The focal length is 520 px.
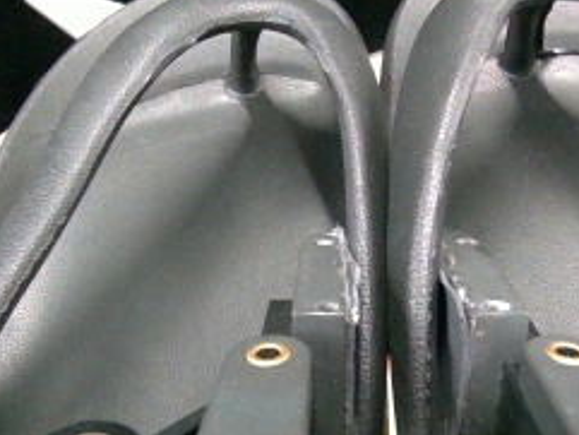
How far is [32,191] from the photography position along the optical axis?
0.11 m

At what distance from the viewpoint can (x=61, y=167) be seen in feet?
0.37

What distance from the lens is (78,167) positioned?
0.372ft

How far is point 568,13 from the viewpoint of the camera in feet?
0.55

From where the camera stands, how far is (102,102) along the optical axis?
4.57 inches

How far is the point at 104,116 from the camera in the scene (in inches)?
4.55

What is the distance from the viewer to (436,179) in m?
0.09
